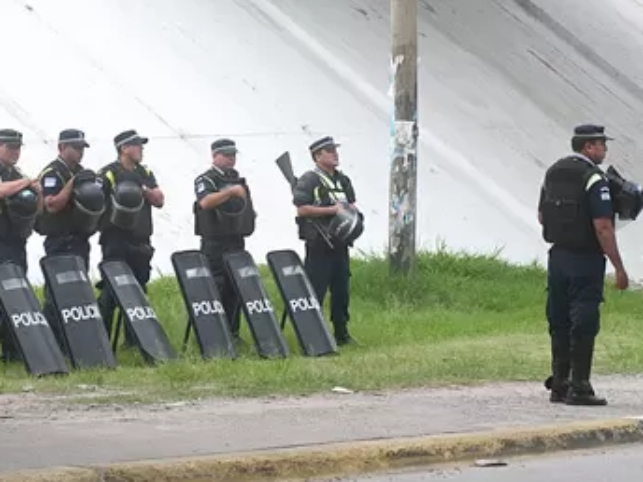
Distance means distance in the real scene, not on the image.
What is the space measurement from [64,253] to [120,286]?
2.02ft

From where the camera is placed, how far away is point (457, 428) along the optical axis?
1584cm

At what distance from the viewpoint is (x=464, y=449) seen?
49.5 feet

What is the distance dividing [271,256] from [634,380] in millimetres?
2905

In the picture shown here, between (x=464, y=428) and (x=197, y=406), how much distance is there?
1.94m

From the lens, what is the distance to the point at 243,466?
13821 mm

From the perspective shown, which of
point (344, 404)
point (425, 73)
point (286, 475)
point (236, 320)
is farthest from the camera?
point (425, 73)

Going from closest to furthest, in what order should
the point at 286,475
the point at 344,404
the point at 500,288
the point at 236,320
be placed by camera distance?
the point at 286,475
the point at 344,404
the point at 236,320
the point at 500,288

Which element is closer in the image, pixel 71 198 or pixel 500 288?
pixel 71 198

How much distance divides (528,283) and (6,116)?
5.07 metres

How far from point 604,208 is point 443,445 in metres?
2.72

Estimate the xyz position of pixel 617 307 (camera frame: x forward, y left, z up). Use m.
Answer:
(24.60, -2.71, -0.61)

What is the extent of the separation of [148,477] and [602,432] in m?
3.80

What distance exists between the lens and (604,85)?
32356mm

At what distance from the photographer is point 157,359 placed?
19.2 metres

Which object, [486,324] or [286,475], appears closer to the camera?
[286,475]

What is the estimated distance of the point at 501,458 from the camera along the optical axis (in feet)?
50.3

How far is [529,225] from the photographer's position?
1058 inches

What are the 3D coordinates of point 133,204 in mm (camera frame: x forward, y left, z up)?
(19780, 1404, 272)

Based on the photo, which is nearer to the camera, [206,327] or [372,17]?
[206,327]

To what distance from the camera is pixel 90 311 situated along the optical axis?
18944 mm

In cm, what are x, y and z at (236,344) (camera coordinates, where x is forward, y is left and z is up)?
(2011, 64, -79)

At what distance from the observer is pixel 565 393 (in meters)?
17.5
